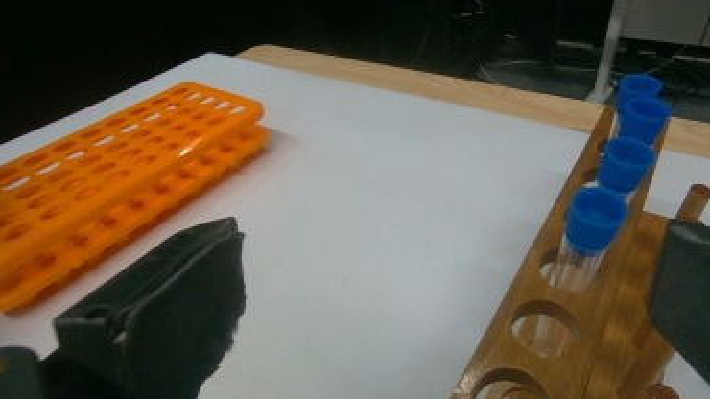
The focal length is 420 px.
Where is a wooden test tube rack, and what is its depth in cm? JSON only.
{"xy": [553, 382], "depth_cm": 12.7}
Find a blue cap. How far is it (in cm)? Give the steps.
Pixel: (599, 210)
Endpoints: (586, 251), (604, 190)
Span in pixels = sqrt((604 - 586)**2 + (251 - 190)**2) = 64 px
Physical span ~ 2.0 cm
Depth = focal length * physical span / span in pixels = 420 * 2.0 / 64 = 13.1 cm
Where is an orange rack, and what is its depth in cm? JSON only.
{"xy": [93, 187], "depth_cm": 30.2}
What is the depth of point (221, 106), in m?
0.392
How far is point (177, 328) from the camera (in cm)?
6.4
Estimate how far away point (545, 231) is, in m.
0.176
